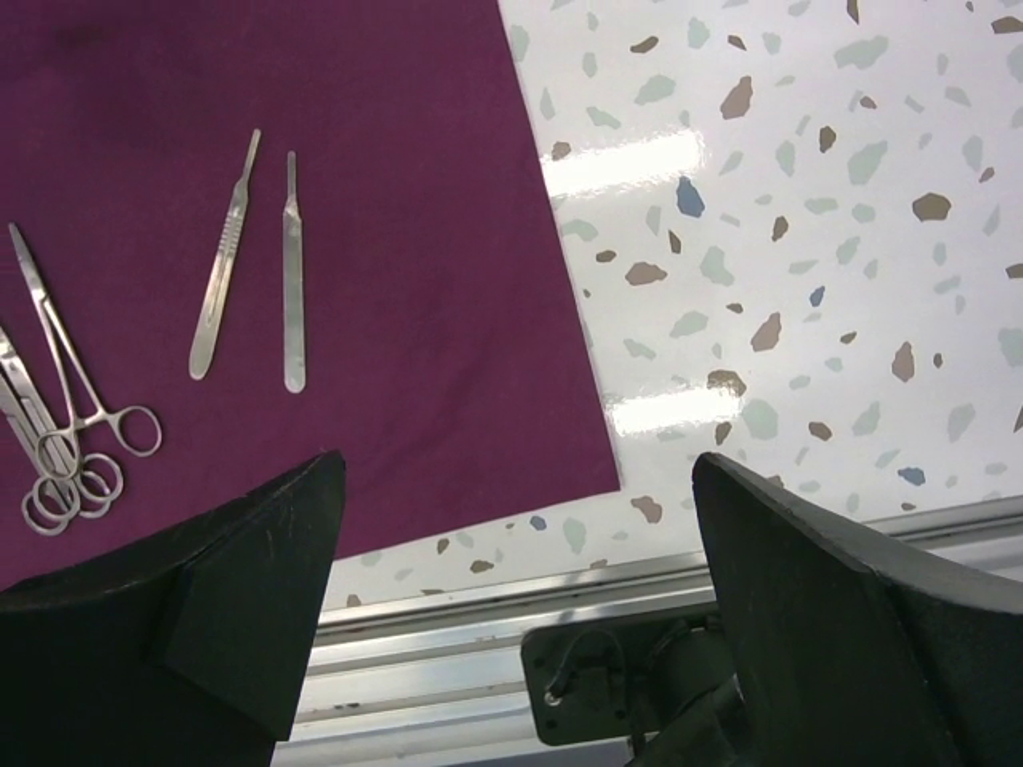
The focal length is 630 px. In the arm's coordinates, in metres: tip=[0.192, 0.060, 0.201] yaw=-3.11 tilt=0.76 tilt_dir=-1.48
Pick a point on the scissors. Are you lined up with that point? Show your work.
Scissors: at (55, 470)
Where the gripper would land if lowered straight down: (542, 385)
Offset right in the image ≈ -0.278 m
Offset up in the image ≈ -0.050 m
Image right, in the arm's axes = (cos(yaw), sin(yaw)) = (cos(-3.11), sin(-3.11)) = (-1.000, -0.032)
Image up, in the arm's axes = (-sin(yaw), cos(yaw)) = (0.032, -1.000)
Move = offset right · image right + offset up · image up = -0.278 · (-1.000, -0.032) + (-0.050) · (0.032, -1.000) = (0.276, 0.059) m
Goal = tip + move = (0.192, 0.060) + (0.276, 0.059) = (0.468, 0.119) m
Distance to move = √(0.276² + 0.059²) = 0.282 m
Lined up (within 0.02 m)? 0.282 ≥ 0.02, so no
